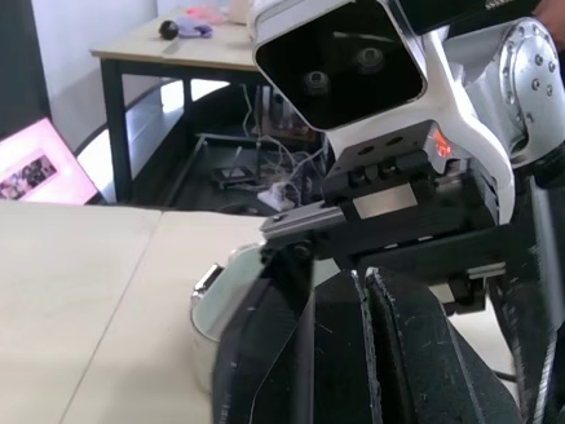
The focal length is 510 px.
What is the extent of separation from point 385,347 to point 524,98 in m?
0.210

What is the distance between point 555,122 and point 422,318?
222 mm

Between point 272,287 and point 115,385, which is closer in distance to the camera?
point 272,287

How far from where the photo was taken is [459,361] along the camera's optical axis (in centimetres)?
6.5

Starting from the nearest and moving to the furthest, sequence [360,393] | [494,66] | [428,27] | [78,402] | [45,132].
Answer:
[360,393] < [428,27] < [494,66] < [78,402] < [45,132]

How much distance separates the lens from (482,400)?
0.200 feet

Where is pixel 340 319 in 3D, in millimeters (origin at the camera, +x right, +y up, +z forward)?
(9, -16, 73)

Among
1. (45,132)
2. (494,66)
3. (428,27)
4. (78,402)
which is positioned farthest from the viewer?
(45,132)

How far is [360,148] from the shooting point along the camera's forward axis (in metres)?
0.162

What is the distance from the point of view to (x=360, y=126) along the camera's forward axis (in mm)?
158

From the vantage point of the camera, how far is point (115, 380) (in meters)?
0.417

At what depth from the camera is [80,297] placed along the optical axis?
0.512 metres

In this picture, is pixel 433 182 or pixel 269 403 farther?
pixel 433 182

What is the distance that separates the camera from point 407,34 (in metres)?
0.132

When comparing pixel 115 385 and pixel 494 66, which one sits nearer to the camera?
pixel 494 66

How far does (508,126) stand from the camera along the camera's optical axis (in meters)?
0.242

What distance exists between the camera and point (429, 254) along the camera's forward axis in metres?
0.159

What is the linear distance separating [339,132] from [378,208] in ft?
0.088

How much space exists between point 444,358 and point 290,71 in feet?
0.323

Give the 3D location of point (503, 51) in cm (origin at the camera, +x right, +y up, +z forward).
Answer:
(10.3, 7.5, 23.5)

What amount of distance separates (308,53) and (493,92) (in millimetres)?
133

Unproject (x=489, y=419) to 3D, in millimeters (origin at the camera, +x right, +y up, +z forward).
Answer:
(25, -25, 59)

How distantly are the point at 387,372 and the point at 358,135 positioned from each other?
0.350 feet
